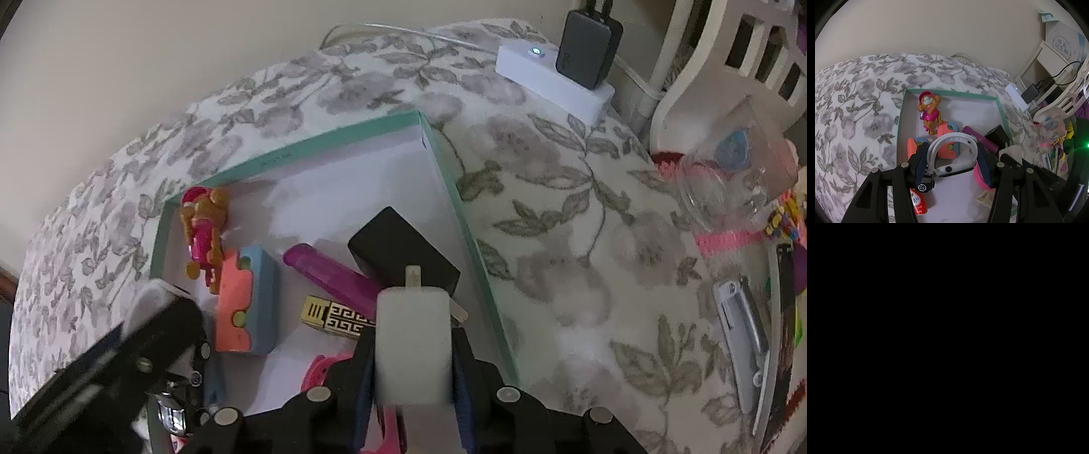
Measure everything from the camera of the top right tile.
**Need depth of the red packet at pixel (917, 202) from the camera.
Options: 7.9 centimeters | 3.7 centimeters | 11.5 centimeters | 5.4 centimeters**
11.5 centimeters

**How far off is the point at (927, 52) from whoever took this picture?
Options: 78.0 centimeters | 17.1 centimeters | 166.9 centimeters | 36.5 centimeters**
36.5 centimeters

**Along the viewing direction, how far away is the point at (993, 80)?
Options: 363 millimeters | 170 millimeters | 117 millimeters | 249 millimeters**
363 millimeters

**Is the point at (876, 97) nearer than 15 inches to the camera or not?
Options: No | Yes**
Yes

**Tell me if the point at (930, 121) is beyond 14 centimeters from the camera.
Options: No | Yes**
Yes

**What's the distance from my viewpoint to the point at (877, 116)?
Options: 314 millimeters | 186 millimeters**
186 millimeters

